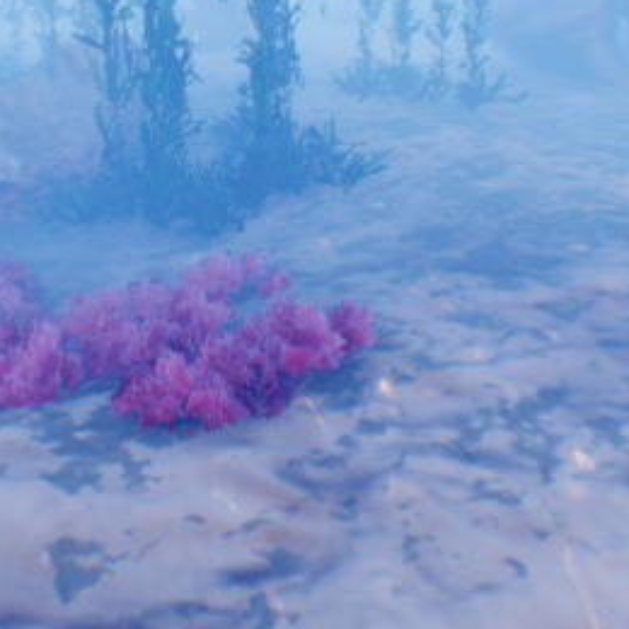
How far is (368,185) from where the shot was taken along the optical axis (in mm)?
13377

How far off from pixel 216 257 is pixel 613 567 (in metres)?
6.28

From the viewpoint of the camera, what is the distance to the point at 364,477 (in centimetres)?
534

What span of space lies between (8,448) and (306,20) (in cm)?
4382

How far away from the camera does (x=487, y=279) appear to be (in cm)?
901

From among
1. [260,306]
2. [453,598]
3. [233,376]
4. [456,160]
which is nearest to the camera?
[453,598]

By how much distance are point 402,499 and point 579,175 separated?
900cm

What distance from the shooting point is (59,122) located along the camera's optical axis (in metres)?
15.3

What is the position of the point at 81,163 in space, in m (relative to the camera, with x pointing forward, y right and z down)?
(14.92, -4.76, -3.07)

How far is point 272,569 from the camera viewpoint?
4551 mm

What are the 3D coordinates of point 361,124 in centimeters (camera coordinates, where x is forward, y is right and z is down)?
(1643, 95, -414)

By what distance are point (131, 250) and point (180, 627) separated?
9179 millimetres

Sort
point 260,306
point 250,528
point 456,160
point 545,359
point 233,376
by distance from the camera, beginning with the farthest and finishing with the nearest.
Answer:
point 456,160, point 260,306, point 545,359, point 233,376, point 250,528

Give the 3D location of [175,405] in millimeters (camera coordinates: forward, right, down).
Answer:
(5709, -1035, 610)

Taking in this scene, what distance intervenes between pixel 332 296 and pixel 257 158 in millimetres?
4185

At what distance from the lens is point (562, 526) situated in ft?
16.6

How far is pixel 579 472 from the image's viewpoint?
5.53 m

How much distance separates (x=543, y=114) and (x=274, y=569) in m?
15.0

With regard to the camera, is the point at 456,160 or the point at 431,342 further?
the point at 456,160

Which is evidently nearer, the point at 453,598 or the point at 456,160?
the point at 453,598

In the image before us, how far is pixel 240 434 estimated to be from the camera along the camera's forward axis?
5.75 meters

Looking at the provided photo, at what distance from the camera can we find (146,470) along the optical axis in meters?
5.26

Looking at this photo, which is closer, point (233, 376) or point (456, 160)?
point (233, 376)
